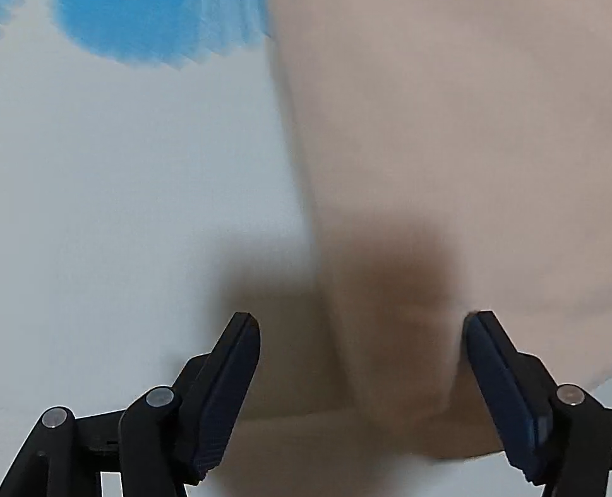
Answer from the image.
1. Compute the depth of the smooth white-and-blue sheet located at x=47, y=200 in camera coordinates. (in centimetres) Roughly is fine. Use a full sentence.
In camera coordinates, the smooth white-and-blue sheet located at x=47, y=200 has a depth of 19 cm.
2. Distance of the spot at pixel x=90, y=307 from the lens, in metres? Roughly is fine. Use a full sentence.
From the viewpoint of this photo, the spot at pixel x=90, y=307 is 0.19 m away.
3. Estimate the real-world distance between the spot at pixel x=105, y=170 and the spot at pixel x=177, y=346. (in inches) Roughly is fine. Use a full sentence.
The direct distance between the spot at pixel x=105, y=170 and the spot at pixel x=177, y=346 works out to 4 in.
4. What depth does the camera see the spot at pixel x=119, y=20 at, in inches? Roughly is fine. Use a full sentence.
From where the picture was taken, the spot at pixel x=119, y=20 is about 8 in away.
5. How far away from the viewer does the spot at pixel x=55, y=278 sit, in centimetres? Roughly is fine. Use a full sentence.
Seen from the camera, the spot at pixel x=55, y=278 lies at a depth of 19 cm.
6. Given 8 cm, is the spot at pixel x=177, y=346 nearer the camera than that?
No.
